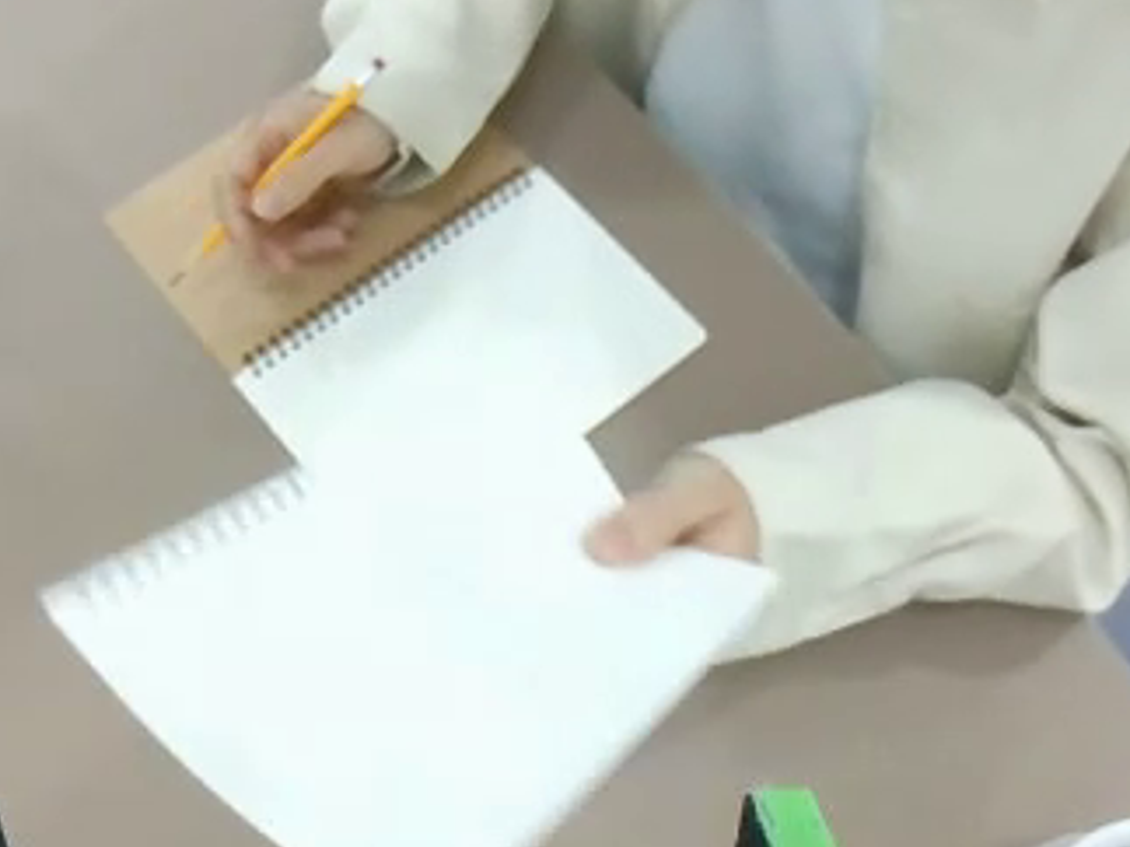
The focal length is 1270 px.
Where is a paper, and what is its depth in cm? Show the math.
Pixel: (526, 320)
Endpoints: (335, 454), (624, 256)
Size in the image = sqrt((624 - 335)^2 + (454 - 256)^2) = 350 px
Actual size: about 18.8 cm
Depth = focal length * actual size / size in the image = 1270 * 18.8 / 350 = 68.2 cm
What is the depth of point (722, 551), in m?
0.505
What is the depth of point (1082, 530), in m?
0.540
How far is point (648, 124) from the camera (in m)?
0.705
